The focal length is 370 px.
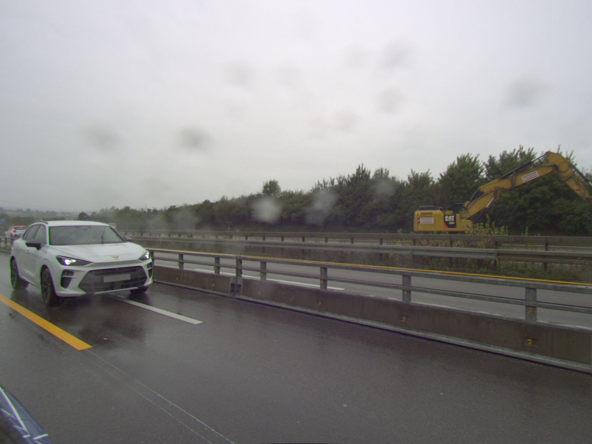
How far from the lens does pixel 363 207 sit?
42626 mm

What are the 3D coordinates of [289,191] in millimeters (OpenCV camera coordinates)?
(-996, -4568, 57475)

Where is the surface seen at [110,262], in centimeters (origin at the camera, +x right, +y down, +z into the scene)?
(-376, 80, 760)

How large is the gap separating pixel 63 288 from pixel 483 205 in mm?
23769

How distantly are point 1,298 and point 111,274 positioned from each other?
101 inches

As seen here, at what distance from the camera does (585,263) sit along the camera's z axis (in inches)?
371

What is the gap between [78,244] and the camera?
7969 millimetres

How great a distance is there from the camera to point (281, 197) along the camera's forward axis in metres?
55.7

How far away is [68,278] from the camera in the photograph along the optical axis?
706 cm

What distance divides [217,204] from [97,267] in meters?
61.1

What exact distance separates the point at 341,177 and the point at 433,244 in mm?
35456

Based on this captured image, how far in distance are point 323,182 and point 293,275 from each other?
3819 centimetres

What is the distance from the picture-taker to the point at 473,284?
9136 millimetres

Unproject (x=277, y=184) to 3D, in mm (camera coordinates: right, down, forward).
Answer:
(-2825, -5836, 58011)

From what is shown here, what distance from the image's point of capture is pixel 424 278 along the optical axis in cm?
998

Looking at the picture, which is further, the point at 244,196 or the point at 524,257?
the point at 244,196

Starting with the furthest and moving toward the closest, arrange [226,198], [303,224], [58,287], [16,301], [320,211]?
[226,198] → [303,224] → [320,211] → [16,301] → [58,287]

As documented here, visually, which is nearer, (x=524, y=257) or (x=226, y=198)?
(x=524, y=257)

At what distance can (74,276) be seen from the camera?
716 cm

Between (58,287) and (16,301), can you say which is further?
(16,301)

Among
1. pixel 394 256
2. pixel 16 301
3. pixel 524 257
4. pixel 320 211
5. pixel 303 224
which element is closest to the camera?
pixel 16 301

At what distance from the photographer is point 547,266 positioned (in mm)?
10632

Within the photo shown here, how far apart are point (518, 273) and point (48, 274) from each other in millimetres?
11612
